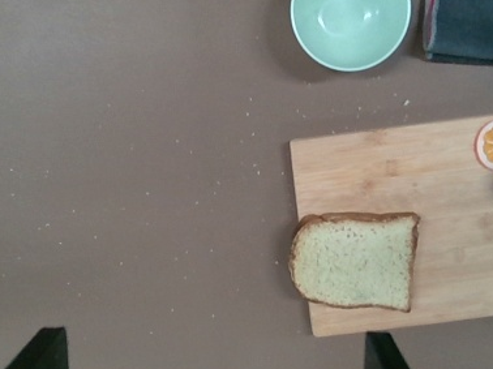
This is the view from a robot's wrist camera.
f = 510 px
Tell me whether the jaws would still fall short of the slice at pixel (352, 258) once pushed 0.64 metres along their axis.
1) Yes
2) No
2
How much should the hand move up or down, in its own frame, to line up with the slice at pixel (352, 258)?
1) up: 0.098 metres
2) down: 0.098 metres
2
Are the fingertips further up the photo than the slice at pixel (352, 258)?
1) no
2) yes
1
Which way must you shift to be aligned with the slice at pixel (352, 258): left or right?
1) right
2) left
1
